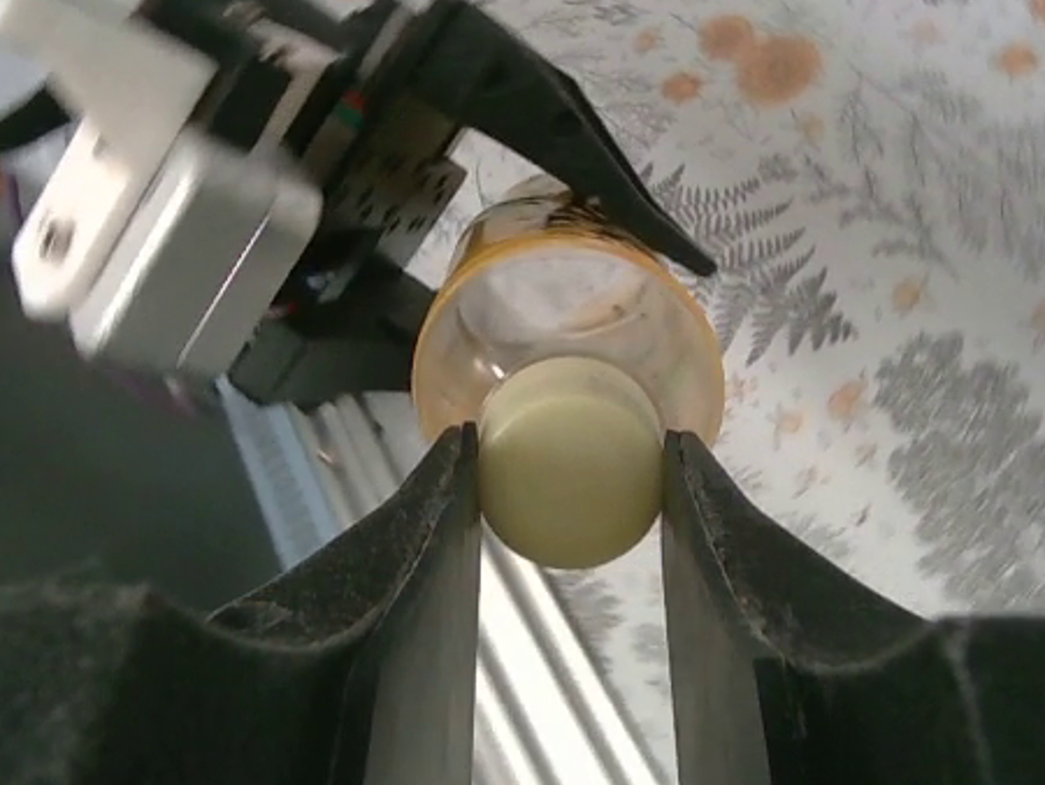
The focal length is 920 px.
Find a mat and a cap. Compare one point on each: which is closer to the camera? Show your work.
Mat: at (1004, 124), depth ≈ 43.8 cm
Cap: at (567, 458), depth ≈ 13.5 cm
Depths: 13.5 < 43.8
Closer to the camera: cap
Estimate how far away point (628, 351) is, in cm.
16.4
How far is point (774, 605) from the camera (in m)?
0.08
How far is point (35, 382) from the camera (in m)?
0.67
